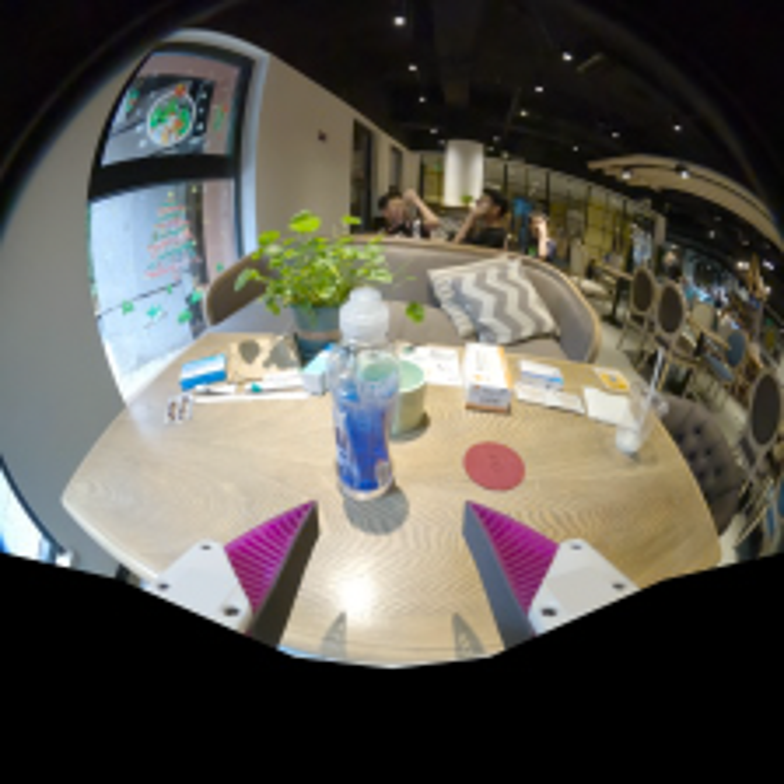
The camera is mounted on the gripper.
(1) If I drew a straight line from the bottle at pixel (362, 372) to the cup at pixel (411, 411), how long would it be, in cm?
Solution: 18.9 cm
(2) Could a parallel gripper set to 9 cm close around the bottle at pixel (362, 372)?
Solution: yes
